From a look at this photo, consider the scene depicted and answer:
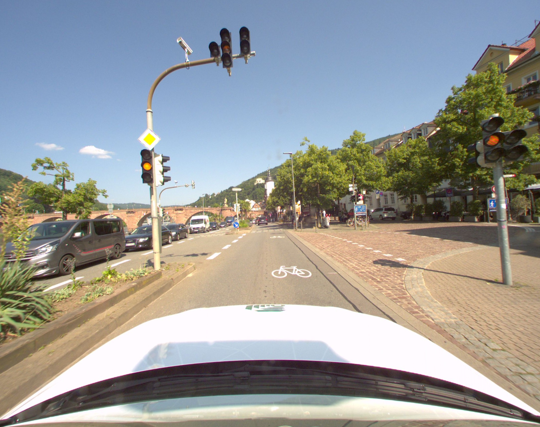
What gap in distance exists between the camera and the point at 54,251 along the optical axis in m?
7.64

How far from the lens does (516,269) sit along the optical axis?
19.5 feet

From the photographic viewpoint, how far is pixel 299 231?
20.8 m

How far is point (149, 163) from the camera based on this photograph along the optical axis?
6.03m

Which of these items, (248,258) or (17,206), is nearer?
(17,206)

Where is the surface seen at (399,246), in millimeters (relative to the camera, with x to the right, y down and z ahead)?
(5104, 1289, 9789)

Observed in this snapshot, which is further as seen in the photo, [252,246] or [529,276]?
[252,246]

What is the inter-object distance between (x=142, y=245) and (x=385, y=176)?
2713cm

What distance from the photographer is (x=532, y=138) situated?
19.6 metres

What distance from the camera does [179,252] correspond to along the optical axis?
11854 millimetres

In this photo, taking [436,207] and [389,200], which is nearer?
[436,207]

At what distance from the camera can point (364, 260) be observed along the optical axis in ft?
24.4

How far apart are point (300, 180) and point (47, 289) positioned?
76.0ft

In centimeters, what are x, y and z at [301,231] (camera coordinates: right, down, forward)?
(269, 149, 2090)

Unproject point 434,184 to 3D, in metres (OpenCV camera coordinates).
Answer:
(17.38, -3.03, 26.19)

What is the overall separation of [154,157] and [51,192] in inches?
549

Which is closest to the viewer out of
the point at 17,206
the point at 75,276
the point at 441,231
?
the point at 17,206

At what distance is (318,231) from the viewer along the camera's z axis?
67.4 feet

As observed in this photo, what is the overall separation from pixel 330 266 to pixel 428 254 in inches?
147

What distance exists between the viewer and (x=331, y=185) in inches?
895

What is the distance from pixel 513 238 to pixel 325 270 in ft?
31.8

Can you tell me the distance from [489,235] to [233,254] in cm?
1223

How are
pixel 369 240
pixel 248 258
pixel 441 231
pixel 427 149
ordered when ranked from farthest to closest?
pixel 427 149
pixel 441 231
pixel 369 240
pixel 248 258
